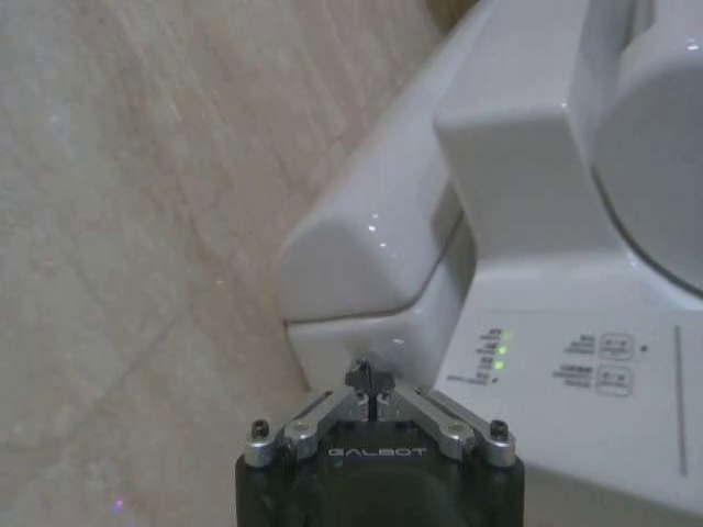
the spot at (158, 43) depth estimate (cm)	27.6
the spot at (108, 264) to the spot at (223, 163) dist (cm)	11.2
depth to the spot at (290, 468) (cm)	12.0
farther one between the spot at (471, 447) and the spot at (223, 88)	spot at (223, 88)
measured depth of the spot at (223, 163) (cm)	30.2
